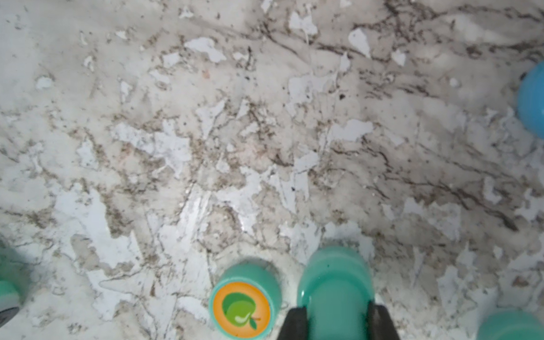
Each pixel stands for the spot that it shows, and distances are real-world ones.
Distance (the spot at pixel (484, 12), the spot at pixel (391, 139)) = 5 centimeters.
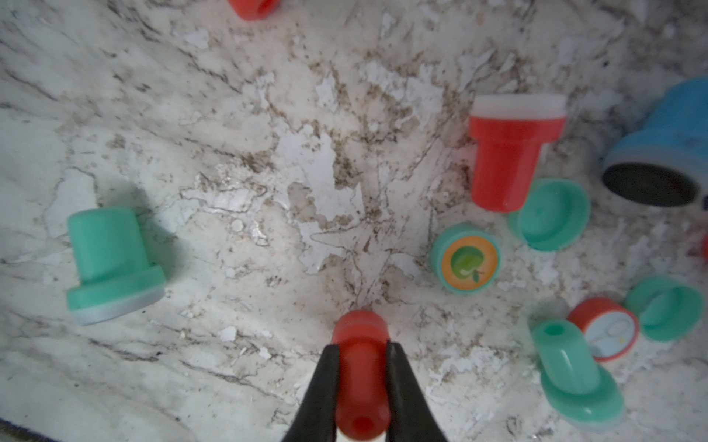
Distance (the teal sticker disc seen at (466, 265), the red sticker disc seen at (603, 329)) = 7 centimeters.
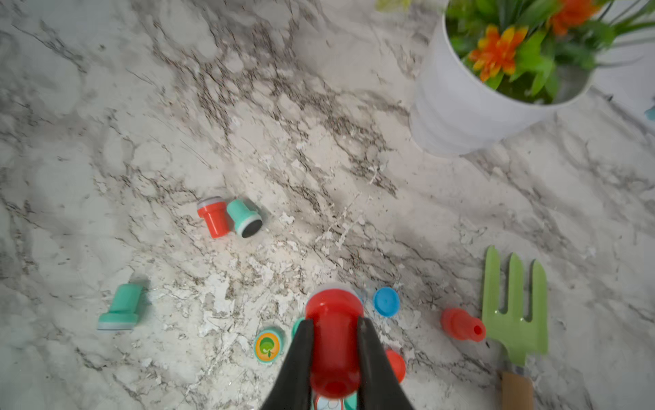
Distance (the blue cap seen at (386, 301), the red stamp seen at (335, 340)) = 17 centimeters.
